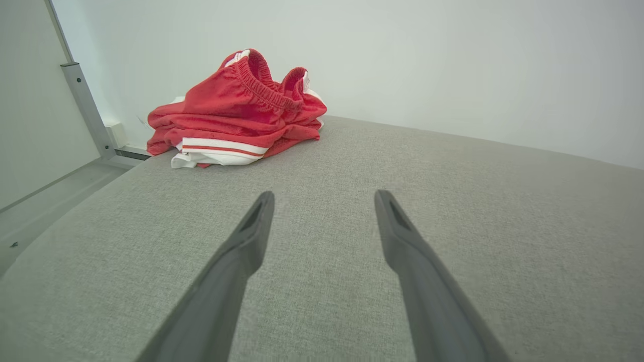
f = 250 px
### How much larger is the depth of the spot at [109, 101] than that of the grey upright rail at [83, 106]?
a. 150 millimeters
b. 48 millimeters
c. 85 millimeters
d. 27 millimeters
a

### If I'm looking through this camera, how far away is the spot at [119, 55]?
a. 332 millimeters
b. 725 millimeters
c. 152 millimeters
b

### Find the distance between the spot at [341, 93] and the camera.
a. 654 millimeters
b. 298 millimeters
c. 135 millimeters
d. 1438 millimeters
a

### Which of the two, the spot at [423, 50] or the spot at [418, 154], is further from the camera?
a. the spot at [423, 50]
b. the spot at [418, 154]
a

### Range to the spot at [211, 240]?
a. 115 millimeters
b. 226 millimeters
b

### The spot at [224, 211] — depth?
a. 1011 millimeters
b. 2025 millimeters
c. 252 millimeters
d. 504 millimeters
c

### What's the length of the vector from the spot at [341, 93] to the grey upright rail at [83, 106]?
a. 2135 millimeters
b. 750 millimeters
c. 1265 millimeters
b

